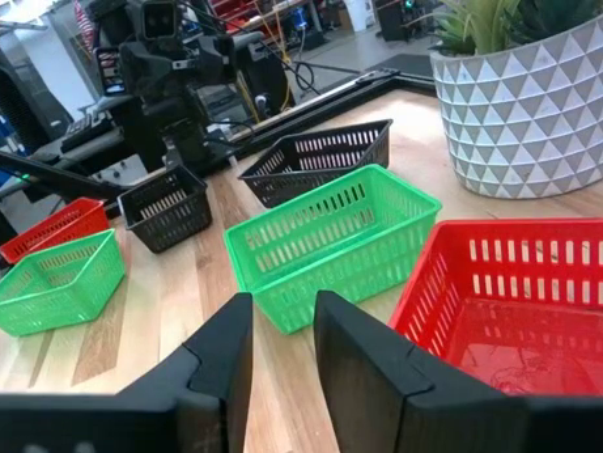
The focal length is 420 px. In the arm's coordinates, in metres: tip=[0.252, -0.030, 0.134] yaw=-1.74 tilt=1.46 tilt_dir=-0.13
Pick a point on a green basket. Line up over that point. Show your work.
Green basket: pixel (345, 217)
Where the gripper would land: below the image
Offset right in the image ≈ 0.041 m
Offset up in the image ≈ 0.291 m
Image right, in the arm's axes = (cos(yaw), sin(yaw)) = (cos(-1.74), sin(-1.74)) = (-0.168, -0.986)
Image up, in the arm's axes = (-sin(yaw), cos(yaw)) = (0.986, -0.168)
Move = offset right × image right + offset up × image up = 0.041 × (-0.168, -0.986) + 0.291 × (0.986, -0.168) = (0.280, -0.089) m
New position = tip + move = (0.252, -0.030) + (0.280, -0.089) = (0.532, -0.119) m
Length of the move = √(0.280² + (-0.089)²) = 0.294 m
Lined up already (within 0.02 m)? 0.294 ≥ 0.02, so no
